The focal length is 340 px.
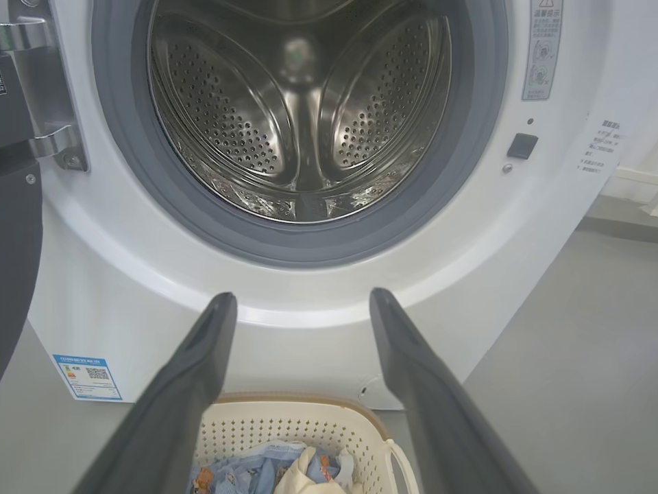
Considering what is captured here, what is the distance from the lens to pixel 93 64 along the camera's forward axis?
0.750ft

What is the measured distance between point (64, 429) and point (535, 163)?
66.6cm

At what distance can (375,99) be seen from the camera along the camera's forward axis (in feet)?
1.852

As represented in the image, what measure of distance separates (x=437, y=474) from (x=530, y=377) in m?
0.758

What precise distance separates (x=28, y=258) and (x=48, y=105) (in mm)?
114

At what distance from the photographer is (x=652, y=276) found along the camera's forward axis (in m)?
1.101

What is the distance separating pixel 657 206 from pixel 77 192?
1.849 meters

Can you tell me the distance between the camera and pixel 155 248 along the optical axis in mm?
334

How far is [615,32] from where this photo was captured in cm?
24.6

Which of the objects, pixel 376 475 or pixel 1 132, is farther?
pixel 376 475

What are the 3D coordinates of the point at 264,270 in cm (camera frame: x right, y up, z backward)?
(-7.1, -2.6, -37.0)

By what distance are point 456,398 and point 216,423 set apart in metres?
0.419

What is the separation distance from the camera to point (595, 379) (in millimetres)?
714

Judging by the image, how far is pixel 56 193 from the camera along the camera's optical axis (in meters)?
0.278

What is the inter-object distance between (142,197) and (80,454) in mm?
384

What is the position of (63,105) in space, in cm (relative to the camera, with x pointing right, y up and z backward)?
(-20.0, 10.6, -23.7)

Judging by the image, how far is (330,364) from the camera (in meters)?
0.459

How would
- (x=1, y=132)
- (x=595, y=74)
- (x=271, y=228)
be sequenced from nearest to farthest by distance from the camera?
1. (x=1, y=132)
2. (x=595, y=74)
3. (x=271, y=228)

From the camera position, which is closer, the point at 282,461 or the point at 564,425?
the point at 282,461

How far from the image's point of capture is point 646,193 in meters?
1.374

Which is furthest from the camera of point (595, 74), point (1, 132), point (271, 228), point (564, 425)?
point (564, 425)

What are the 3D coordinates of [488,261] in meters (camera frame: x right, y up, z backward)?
(0.169, -0.015, -0.369)

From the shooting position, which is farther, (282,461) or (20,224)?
(282,461)
